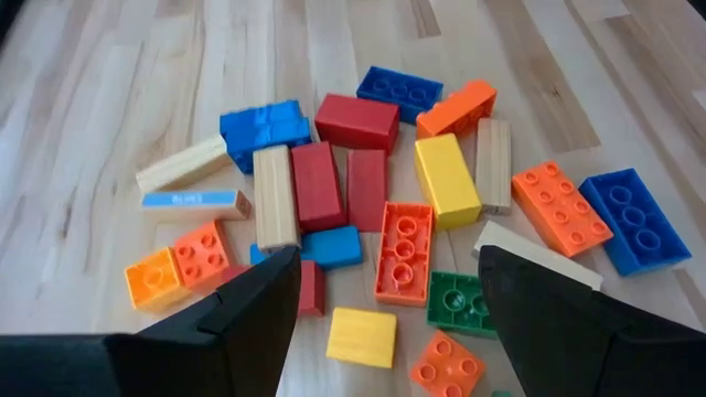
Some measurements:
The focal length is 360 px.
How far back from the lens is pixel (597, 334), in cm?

6.1 cm

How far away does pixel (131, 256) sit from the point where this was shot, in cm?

27.0 cm

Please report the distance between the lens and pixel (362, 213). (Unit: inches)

10.2 in

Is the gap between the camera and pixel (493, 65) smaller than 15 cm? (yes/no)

no

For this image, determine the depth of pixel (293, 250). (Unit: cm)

10.2 cm

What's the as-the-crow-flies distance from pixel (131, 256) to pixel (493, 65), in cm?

34.3 cm

